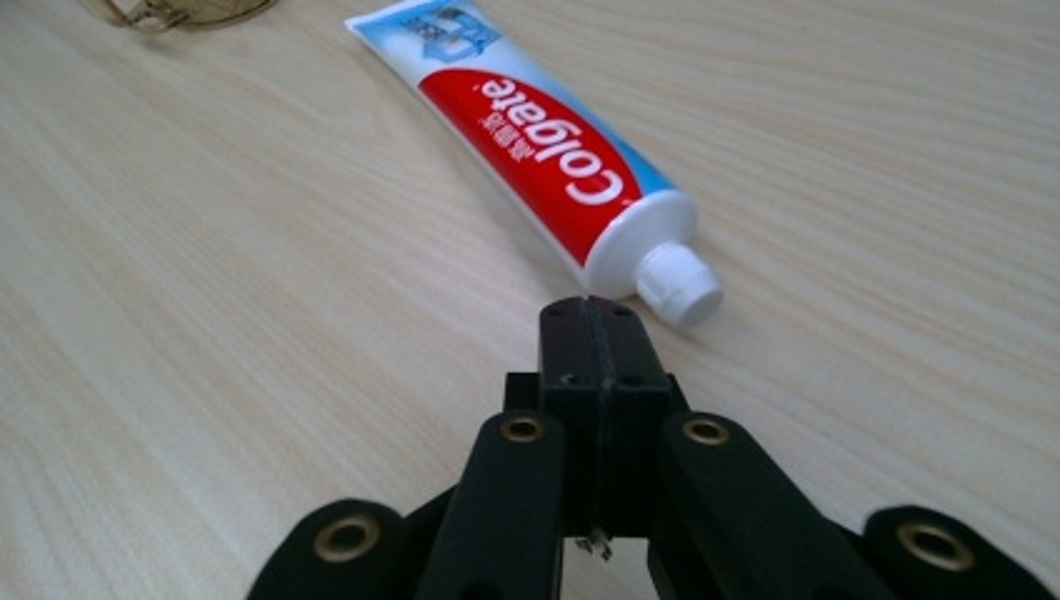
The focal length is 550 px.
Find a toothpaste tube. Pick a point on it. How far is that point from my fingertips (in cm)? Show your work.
Where the fingertips would meet: pixel (572, 331), depth ≈ 11.2 cm
Toothpaste tube: pixel (606, 206), depth ≈ 14.0 cm
Ahead = object depth - fingertip depth = 14.0 - 11.2 = 2.8 cm
Right of the fingertips ≈ 1.1 cm
Down from the fingertips ≈ -3.1 cm
Distance = √(ahead² + right² + down²) = √(2.8² + 1.1² + (-3.1)²) = 4.3 cm
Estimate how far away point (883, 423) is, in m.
0.140
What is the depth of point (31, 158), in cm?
22.6
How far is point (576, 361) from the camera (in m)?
0.083
